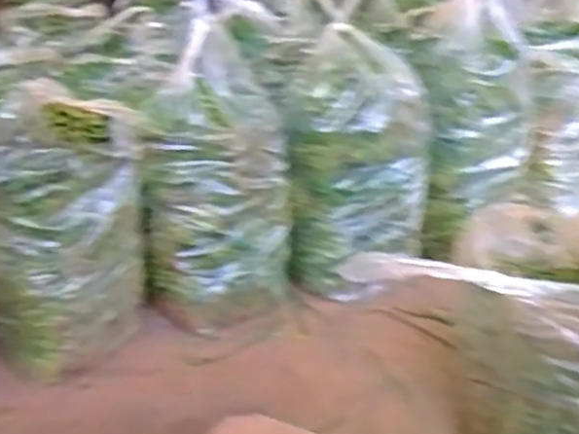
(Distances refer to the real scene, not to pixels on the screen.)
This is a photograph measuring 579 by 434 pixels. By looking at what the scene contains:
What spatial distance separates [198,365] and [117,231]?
1.002 feet

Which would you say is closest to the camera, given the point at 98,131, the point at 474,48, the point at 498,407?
the point at 498,407

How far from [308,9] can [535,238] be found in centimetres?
138.0

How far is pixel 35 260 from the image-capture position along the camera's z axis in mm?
1255

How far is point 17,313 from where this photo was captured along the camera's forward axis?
1301 millimetres

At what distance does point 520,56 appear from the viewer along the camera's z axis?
1681mm

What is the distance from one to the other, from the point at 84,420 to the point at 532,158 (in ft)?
3.952

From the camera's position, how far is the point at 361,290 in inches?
66.62

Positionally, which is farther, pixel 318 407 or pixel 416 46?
pixel 416 46

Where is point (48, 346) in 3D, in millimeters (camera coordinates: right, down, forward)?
(-424, 228, 1308)

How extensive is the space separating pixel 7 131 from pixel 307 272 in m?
0.718

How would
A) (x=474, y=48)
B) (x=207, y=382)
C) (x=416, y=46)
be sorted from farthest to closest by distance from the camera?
(x=416, y=46), (x=474, y=48), (x=207, y=382)

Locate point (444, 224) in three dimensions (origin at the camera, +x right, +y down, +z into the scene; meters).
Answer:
(0.369, 0.017, 1.777)

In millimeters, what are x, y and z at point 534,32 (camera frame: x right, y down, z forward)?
(682, -513, 2061)

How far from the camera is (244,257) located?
1.474 m

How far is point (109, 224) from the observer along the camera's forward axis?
4.238ft

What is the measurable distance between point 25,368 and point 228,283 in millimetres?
402

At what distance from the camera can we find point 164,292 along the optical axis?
1.468 m

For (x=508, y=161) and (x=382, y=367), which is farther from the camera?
(x=508, y=161)

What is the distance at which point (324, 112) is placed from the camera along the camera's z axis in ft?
4.890

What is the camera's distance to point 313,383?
1381 mm

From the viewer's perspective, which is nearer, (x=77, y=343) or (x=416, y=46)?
(x=77, y=343)

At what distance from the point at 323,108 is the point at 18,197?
0.619 m
